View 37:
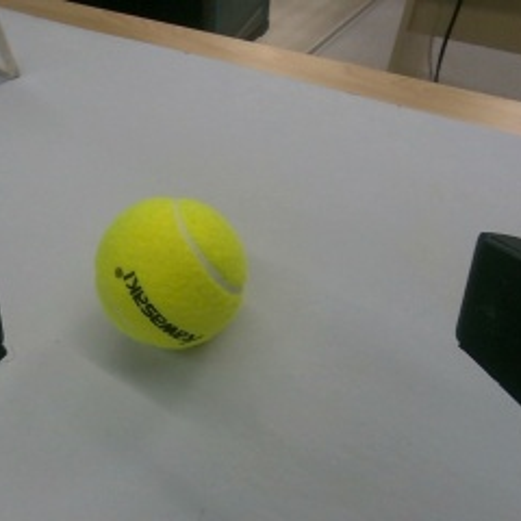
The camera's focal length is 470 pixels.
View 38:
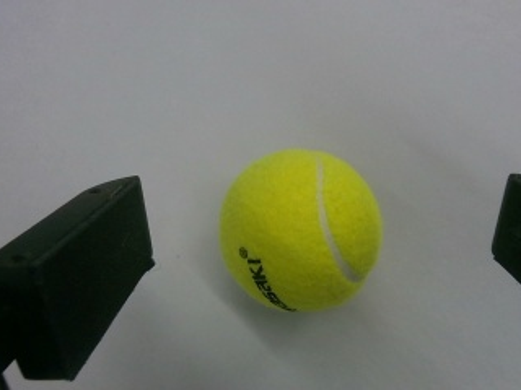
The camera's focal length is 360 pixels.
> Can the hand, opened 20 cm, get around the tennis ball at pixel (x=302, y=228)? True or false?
True.
